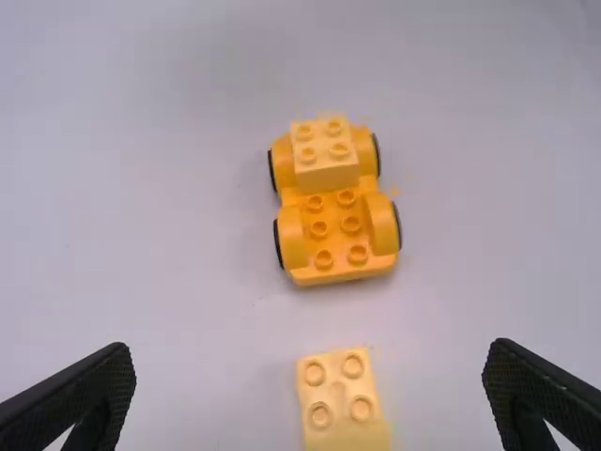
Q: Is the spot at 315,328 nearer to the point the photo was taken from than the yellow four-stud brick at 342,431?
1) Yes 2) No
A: 2) No
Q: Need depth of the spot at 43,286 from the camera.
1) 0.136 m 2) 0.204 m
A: 2) 0.204 m
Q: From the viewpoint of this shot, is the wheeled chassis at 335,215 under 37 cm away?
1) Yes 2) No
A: 1) Yes
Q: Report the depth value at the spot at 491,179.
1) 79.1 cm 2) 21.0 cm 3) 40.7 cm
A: 2) 21.0 cm
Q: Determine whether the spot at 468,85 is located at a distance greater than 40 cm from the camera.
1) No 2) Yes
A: 1) No
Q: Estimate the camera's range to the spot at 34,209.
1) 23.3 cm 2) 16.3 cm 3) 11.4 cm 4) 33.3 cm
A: 1) 23.3 cm
